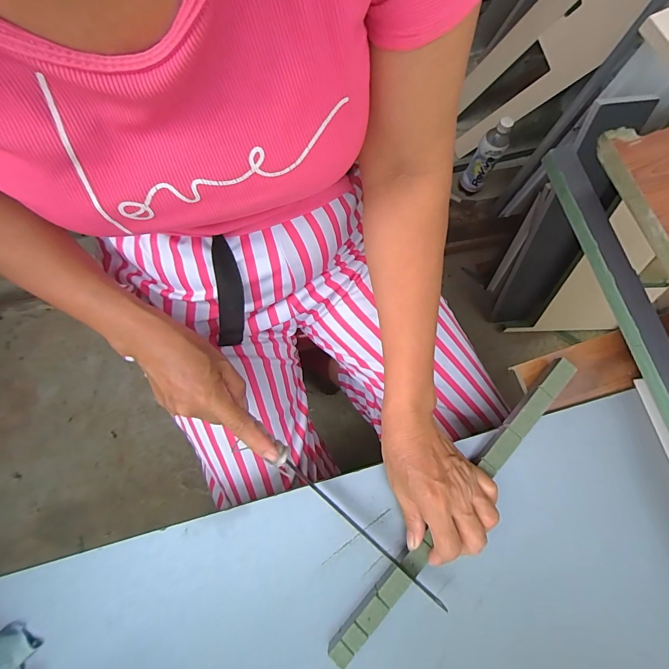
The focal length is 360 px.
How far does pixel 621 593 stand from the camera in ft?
1.266

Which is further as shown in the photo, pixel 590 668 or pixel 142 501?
pixel 142 501

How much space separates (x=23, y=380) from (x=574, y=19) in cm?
164.5

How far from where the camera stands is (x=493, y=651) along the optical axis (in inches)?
15.82

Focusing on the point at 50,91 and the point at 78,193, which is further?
the point at 78,193

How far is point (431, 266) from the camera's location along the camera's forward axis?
0.309 metres

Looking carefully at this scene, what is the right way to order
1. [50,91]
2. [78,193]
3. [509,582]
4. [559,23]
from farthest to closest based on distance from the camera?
[559,23] > [509,582] > [78,193] > [50,91]

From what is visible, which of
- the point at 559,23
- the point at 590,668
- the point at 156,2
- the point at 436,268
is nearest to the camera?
the point at 156,2

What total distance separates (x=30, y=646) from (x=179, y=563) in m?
0.139

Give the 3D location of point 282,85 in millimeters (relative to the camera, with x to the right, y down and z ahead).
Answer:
(-26, -122, 177)

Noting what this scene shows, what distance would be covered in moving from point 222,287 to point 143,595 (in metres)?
0.302

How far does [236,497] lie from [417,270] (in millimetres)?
324

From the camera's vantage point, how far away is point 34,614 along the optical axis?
0.334 metres

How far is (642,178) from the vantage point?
304mm

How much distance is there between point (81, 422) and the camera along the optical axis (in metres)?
0.917

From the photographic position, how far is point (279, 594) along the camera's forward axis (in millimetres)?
343

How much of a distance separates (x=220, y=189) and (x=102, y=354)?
3.100 ft

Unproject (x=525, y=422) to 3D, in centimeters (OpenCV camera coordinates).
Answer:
(17.7, 8.1, 34.3)

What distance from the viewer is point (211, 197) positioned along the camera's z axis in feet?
0.711

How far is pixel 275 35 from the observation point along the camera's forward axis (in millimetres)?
160

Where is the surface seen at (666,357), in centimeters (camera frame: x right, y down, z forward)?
(29.9, 2.1, 33.4)

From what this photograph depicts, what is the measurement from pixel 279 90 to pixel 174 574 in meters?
0.407

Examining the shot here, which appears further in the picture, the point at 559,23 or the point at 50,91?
the point at 559,23
